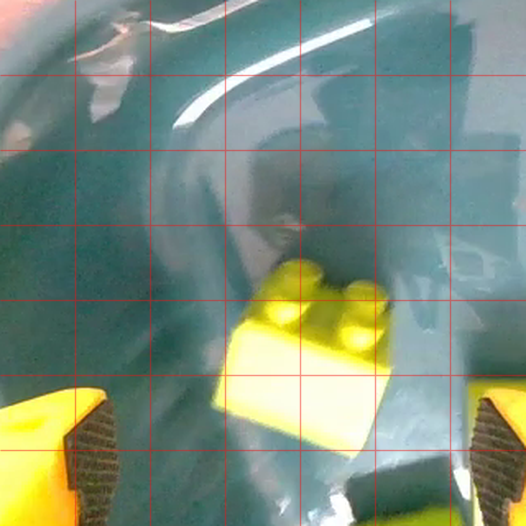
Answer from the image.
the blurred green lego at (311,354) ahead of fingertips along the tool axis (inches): 1.2
